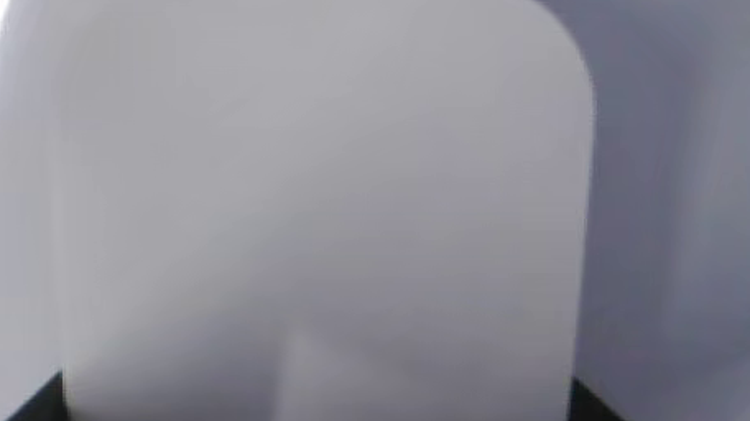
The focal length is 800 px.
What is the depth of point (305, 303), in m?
0.097
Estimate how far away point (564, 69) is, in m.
0.087
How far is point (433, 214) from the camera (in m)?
0.092
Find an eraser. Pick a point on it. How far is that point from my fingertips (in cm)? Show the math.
Where the fingertips would meet: at (308, 410), depth ≈ 12.1 cm
Eraser: at (329, 288), depth ≈ 9.6 cm
Ahead = object depth - fingertip depth = 9.6 - 12.1 = -2.5 cm
Right of the fingertips ≈ 0.3 cm
Down from the fingertips ≈ -2.0 cm
Distance = √(ahead² + right² + down²) = √((-2.5)² + 0.3² + (-2.0)²) = 3.2 cm
